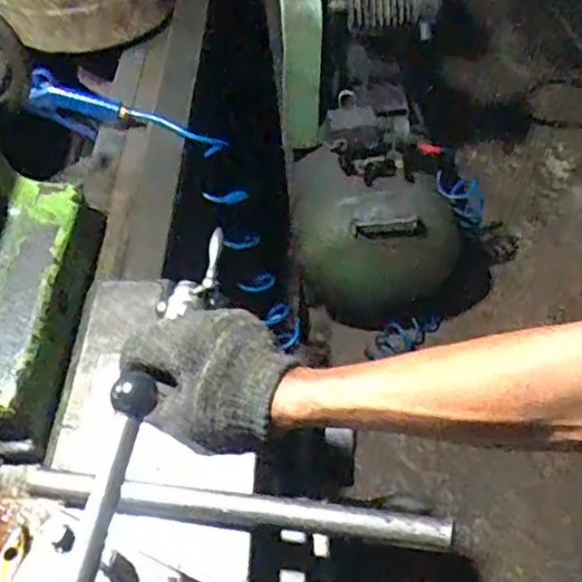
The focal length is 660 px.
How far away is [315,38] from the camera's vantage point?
3.957 feet

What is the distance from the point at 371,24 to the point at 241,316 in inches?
34.42

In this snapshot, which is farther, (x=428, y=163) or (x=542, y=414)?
(x=428, y=163)

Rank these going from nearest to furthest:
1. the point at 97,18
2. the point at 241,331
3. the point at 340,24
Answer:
the point at 241,331
the point at 97,18
the point at 340,24

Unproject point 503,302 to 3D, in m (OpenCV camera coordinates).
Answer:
(0.572, 0.030, 1.777)

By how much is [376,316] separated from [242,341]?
1.16 m

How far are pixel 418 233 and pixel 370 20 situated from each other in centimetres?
41.7

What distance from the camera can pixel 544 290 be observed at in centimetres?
176.6

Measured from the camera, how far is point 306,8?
1146 millimetres

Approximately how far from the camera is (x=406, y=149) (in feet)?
4.18

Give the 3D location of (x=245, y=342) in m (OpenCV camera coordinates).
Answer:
(-0.035, 0.039, 0.514)

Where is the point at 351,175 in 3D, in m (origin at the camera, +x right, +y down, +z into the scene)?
(0.118, -0.227, 1.290)

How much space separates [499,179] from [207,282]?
1.48 meters

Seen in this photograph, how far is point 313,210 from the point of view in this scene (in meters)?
1.36

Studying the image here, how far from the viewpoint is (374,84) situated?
1514 millimetres

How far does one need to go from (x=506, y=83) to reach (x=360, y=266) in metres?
0.66

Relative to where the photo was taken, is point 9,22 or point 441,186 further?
point 441,186

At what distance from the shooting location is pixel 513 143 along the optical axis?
200.4 cm

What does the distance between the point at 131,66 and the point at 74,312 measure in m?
0.50

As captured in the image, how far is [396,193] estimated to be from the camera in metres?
1.30

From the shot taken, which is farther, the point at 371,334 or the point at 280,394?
the point at 371,334

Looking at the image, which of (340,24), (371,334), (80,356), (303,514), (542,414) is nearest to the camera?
(542,414)

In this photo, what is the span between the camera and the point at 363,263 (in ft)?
4.82
